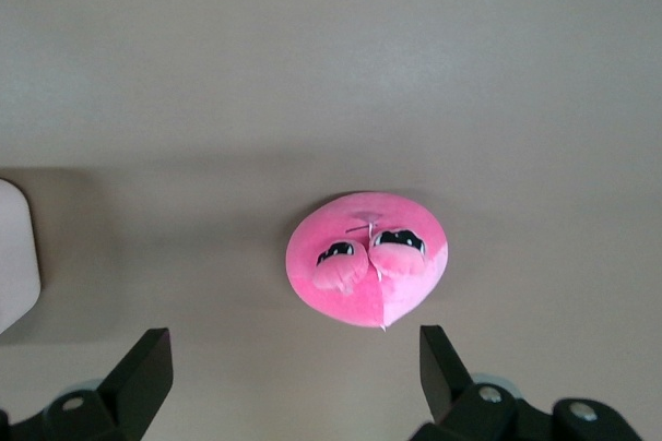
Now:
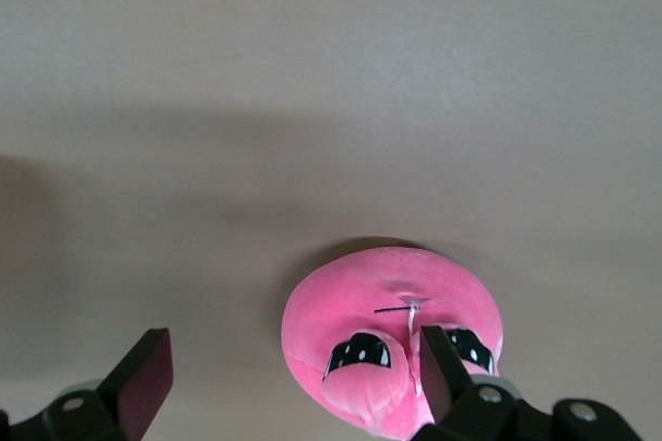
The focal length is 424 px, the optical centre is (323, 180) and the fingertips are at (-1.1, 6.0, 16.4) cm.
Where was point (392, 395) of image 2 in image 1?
[355, 269]
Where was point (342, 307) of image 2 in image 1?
[323, 232]
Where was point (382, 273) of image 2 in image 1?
[351, 208]
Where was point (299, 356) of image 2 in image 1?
[299, 274]
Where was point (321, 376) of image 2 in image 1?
[312, 277]
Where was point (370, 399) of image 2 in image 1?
[341, 273]
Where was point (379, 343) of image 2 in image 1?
[347, 244]
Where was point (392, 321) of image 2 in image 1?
[357, 234]
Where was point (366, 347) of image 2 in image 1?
[338, 247]
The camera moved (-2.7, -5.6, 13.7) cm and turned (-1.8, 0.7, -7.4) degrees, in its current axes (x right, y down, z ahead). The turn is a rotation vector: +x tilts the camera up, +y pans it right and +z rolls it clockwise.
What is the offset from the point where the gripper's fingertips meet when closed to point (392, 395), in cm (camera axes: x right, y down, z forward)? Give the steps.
Match in image 1: (355, 269)
Lens distortion: small
Without the rotation = (355, 269) rotated by (1.8, -0.7, 7.4) degrees = (339, 258)
Shift in y = 258 − 395 = -137 px
Pixels from centre = 258 − 180 = 78 px
Depth = (focal length × move down − pixels from centre × move ahead) / shift = (424 × (-5.6) − 78 × 13.7) / (-137) = (-2374.4 − 1068.6) / (-137) = -3443 / (-137) = 25.1 cm
Right of the camera ≈ 4.1 cm
Down from the camera ≈ 12.9 cm
From the fingertips = (right, down, depth) − fingertips = (4.1, 12.9, 25.1) − (-1.1, 6.0, 16.4) = (5.2, 6.9, 8.7) cm
Between the fingers? no
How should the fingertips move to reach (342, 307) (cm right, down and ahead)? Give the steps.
Match in image 1: (323, 232)
Lens distortion: small
Without the rotation = (323, 232) rotated by (1.8, -0.7, 7.4) degrees = (312, 218)
Shift in y = 218 − 307 = -89 px
Pixels from centre = 218 − 180 = 38 px
Depth = (focal length × move down − pixels from centre × move ahead) / shift = (424 × (-5.6) − 38 × 13.7) / (-89) = (-2374.4 − 520.6) / (-89) = -2895 / (-89) = 32.5 cm
Right of the camera = (x − centre x) × depth / focal length = (342 − 323) × 32.5 / 424 = 1.5 cm
Down from the camera = (y − centre y) × depth / focal length = (307 − 180) × 32.5 / 424 = 9.7 cm
From the fingertips = (right, down, depth) − fingertips = (1.5, 9.7, 32.5) − (-1.1, 6.0, 16.4) = (2.6, 3.7, 16.1) cm
Between the fingers? no
